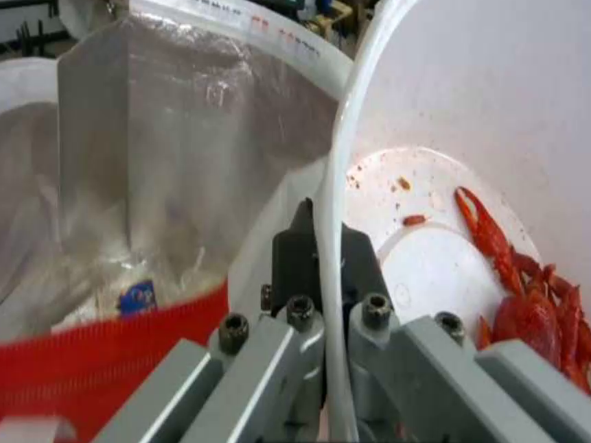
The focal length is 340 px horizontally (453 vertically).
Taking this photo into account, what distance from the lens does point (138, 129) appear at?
41.1 cm

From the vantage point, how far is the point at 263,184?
41.5 centimetres

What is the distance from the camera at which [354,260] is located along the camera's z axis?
0.405 feet

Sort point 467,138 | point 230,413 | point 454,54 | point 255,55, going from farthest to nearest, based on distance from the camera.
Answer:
1. point 255,55
2. point 467,138
3. point 454,54
4. point 230,413

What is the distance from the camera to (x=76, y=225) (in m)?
0.381

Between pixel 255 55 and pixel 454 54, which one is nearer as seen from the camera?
pixel 454 54

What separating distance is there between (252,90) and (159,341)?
28.9 centimetres

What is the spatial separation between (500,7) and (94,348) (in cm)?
24.0

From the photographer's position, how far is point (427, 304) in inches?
7.70

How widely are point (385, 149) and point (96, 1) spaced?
1933 millimetres

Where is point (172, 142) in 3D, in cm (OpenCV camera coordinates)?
(-15.9, -7.7, 42.7)

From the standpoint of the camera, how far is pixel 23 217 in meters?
0.315

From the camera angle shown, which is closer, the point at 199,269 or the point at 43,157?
the point at 43,157

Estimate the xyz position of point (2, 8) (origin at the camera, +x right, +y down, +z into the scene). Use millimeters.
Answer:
(-2055, -1122, 2260)

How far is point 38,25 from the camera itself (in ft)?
8.083

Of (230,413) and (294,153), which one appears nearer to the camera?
(230,413)

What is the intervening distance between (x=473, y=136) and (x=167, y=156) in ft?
1.170

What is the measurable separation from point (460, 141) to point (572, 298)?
0.101 m

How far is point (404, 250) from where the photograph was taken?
202 mm

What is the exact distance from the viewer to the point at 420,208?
0.214m

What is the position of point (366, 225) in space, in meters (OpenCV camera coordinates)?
(0.042, 0.002, 0.199)

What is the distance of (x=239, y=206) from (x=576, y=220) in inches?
13.31

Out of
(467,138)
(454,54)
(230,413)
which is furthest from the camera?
(467,138)
